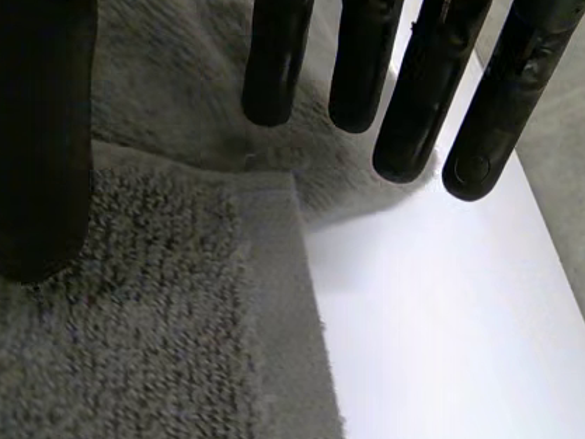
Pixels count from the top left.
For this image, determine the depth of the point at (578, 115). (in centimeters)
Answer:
Approx. 50.8 cm
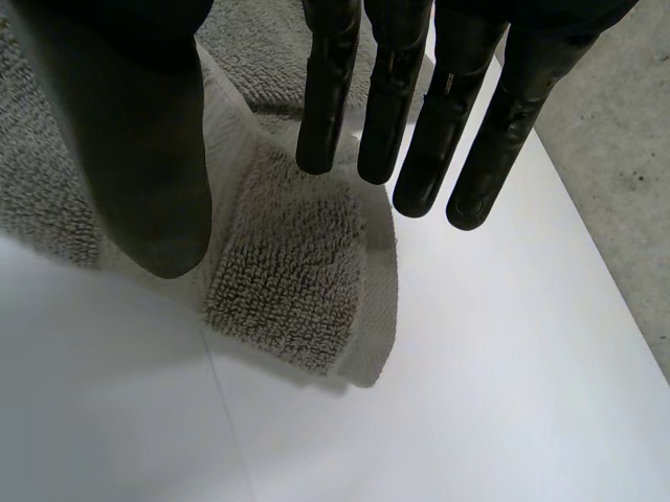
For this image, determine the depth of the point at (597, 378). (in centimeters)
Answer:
Approx. 38.8 cm
